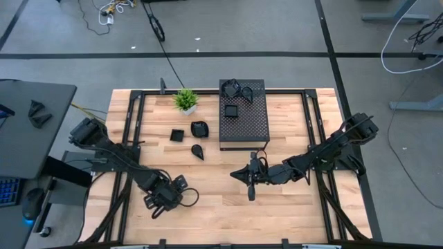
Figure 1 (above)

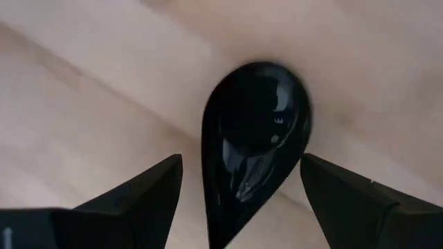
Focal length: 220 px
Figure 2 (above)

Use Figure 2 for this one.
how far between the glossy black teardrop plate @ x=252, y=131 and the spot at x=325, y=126 Straight line: 4.1 cm.
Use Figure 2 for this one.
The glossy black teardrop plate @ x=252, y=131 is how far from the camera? Around 11.3 cm.
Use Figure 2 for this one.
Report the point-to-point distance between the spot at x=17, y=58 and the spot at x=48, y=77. roughly 1.9 cm
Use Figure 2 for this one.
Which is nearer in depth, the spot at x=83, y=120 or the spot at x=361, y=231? The spot at x=361, y=231, it seems.
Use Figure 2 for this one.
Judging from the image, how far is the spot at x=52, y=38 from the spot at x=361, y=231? Around 16.6 cm.
